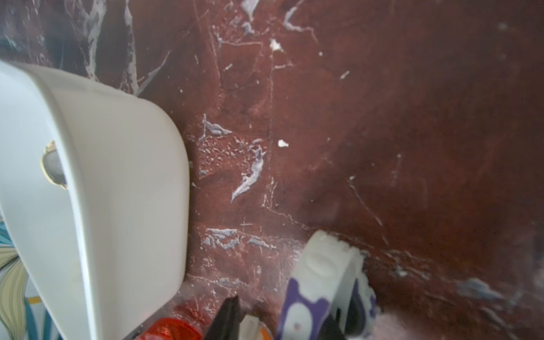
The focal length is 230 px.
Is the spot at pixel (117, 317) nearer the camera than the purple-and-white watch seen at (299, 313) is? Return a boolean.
false
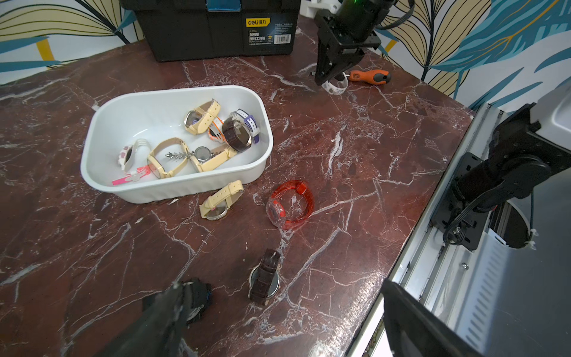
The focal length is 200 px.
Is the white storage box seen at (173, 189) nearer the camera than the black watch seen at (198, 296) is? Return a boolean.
false
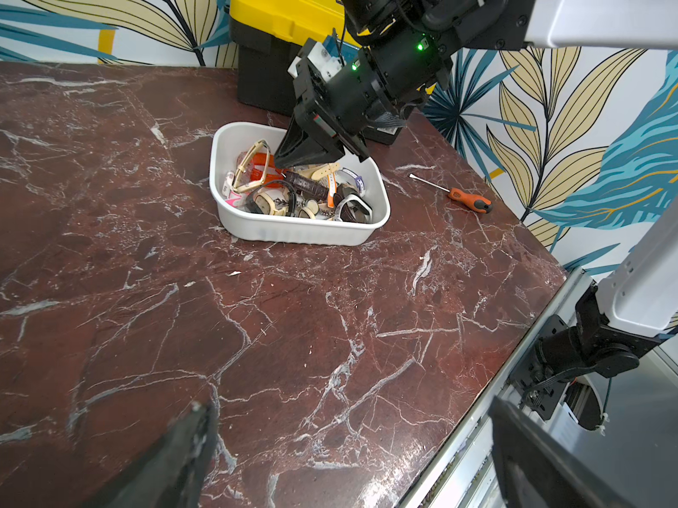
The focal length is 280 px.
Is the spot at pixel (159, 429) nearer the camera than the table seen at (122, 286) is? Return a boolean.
true
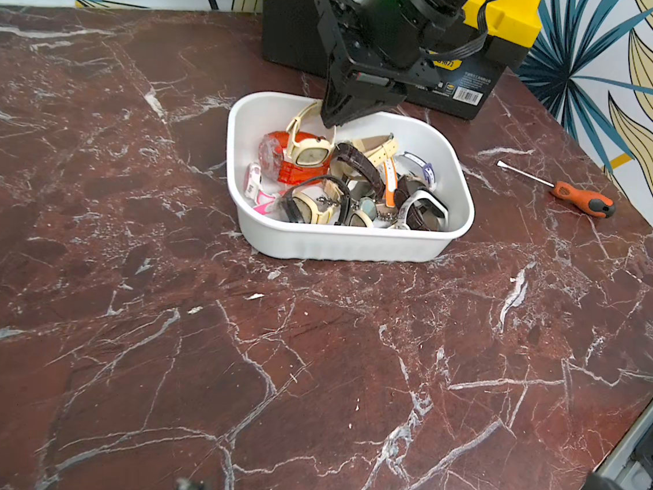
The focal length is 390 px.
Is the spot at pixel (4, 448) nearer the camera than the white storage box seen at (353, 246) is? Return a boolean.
true
